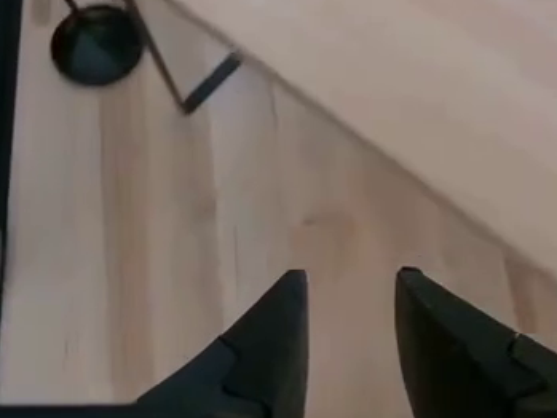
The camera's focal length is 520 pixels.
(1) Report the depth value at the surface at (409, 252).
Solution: 0.324m
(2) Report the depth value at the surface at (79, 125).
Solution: 0.374m
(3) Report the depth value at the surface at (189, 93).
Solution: 0.374m
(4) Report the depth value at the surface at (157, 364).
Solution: 0.317m
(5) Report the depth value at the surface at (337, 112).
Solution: 0.198m
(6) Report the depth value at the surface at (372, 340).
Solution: 0.310m
